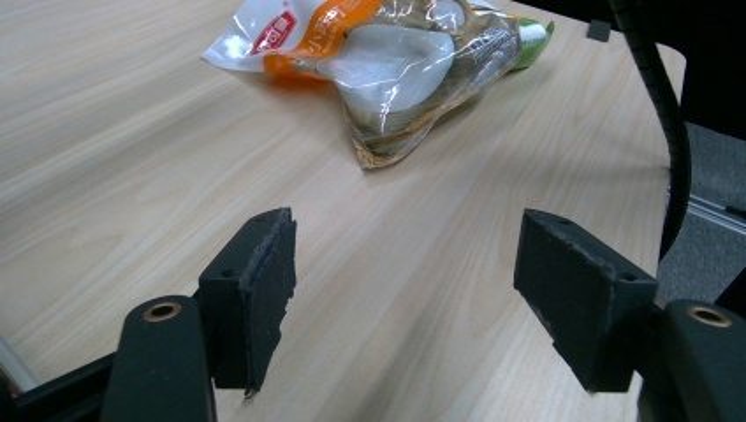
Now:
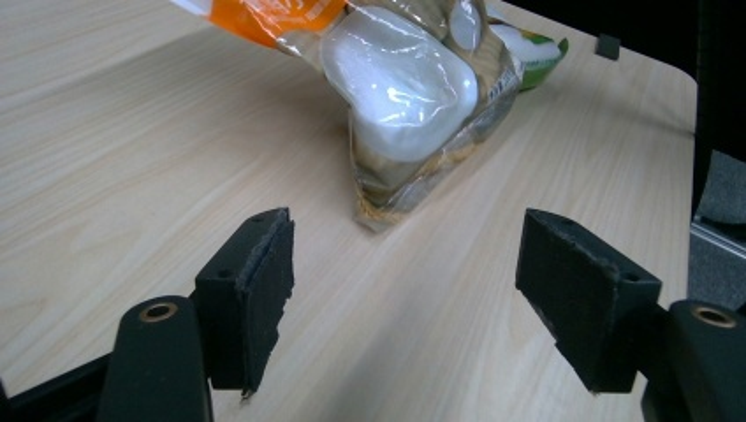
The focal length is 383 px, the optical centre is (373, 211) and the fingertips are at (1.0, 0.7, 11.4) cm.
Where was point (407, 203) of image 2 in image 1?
[404, 147]
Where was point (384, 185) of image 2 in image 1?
[377, 135]
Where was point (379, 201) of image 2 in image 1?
[378, 150]
